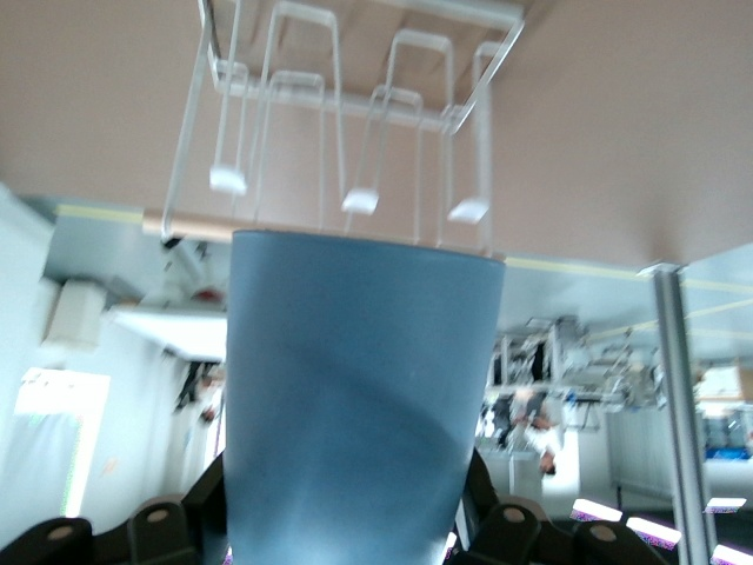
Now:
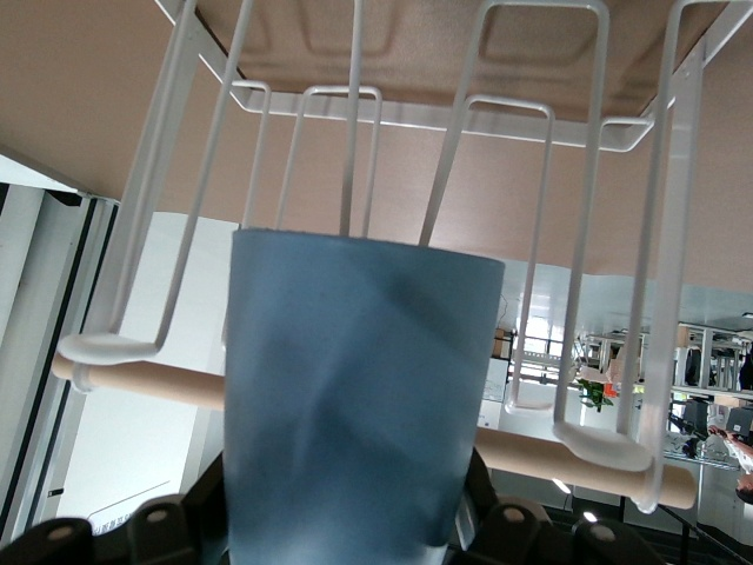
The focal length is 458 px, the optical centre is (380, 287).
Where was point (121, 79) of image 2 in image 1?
[110, 49]
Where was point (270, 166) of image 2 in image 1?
[203, 138]
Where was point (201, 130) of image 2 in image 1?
[157, 100]
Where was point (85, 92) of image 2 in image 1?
[62, 56]
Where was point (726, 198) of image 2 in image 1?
[505, 169]
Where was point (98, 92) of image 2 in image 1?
[76, 57]
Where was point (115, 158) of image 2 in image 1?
[38, 124]
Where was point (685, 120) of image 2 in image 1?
[484, 103]
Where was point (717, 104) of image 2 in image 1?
[496, 105]
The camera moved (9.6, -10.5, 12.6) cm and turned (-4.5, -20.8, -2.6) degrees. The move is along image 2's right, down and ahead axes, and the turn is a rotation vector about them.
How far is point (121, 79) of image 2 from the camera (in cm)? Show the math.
In image 1: (110, 49)
Lens distortion: small
Corrected for the turn = (110, 49) rotated by (4.5, 20.8, 2.6) degrees = (305, 28)
Shift in x = 305 - 121 = 184 px
Pixels from centre = 305 - 380 = -75 px
Depth = (focal length × move right - pixels from centre × move ahead) / shift = (458 × 9.6 - (-75) × 12.6) / 184 = (4396.8 - (-945)) / 184 = 5341.8 / 184 = 29.0 cm
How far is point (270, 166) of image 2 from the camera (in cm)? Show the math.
In image 1: (203, 138)
Lens distortion: small
Corrected for the turn = (203, 138) rotated by (4.5, 20.8, 2.6) degrees = (382, 104)
Shift in x = 382 - 270 = 112 px
Pixels from centre = 382 - 380 = 2 px
Depth = (focal length × move right - pixels from centre × move ahead) / shift = (458 × 9.6 - 2 × 12.6) / 112 = (4396.8 - 25.2) / 112 = 4371.6 / 112 = 39.0 cm
